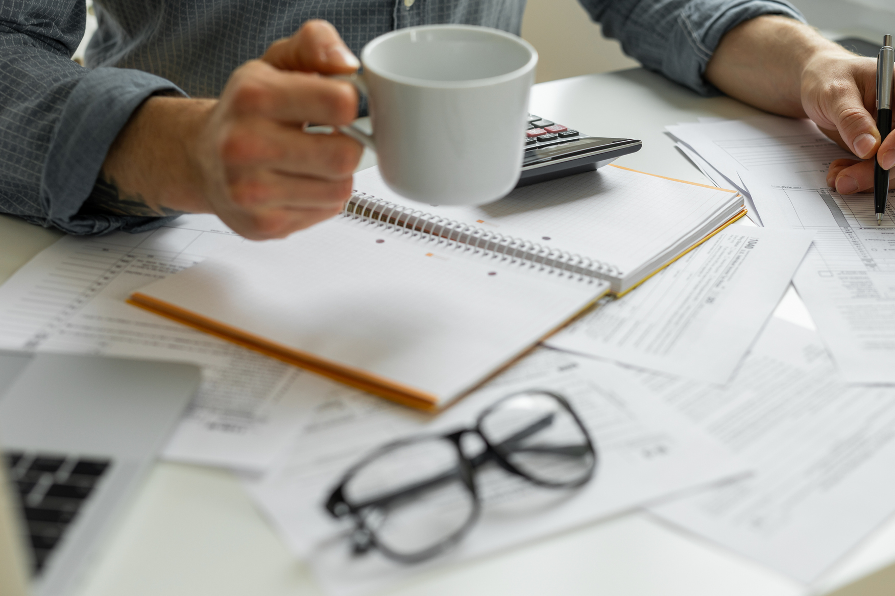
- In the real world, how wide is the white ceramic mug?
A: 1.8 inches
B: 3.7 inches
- B
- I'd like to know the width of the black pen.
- 0.4 inches
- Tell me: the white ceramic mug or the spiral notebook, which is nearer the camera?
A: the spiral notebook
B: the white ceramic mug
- B
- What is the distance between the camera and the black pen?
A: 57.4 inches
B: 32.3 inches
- B
